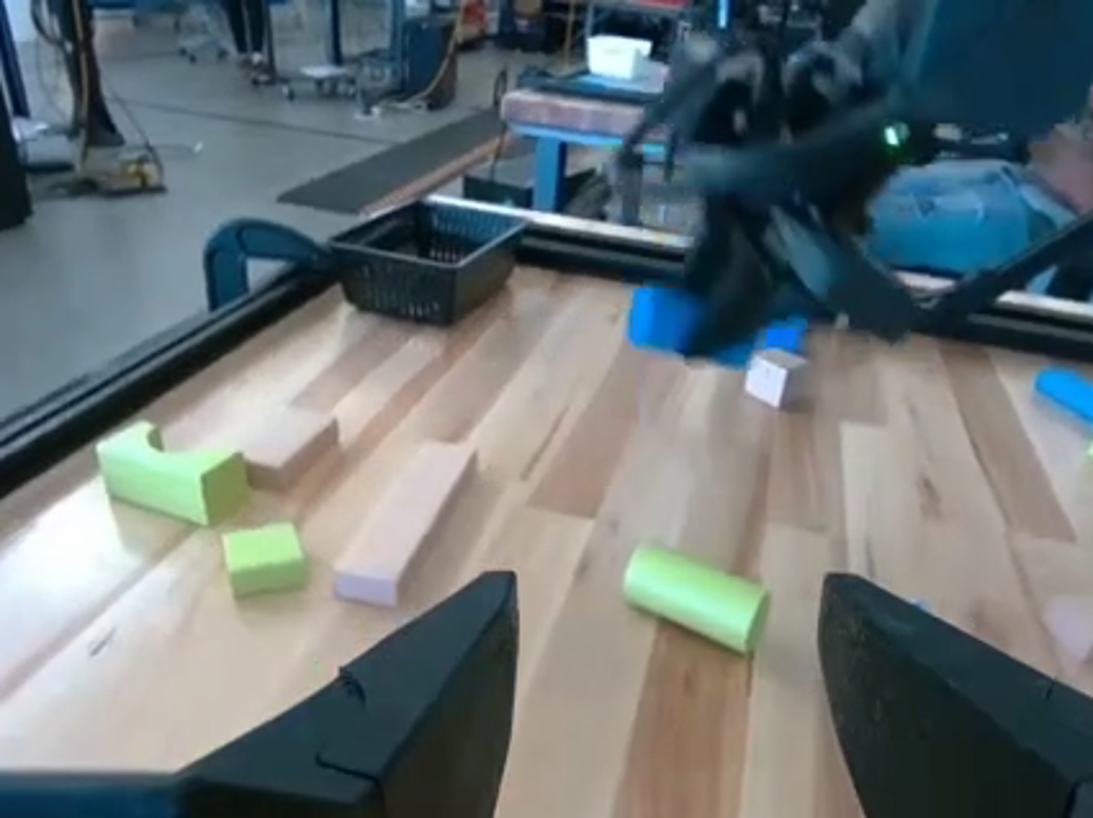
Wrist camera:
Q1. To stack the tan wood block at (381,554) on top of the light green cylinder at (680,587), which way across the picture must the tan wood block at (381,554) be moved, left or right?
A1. right

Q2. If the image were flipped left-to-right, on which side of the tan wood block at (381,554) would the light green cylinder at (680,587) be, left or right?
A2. left

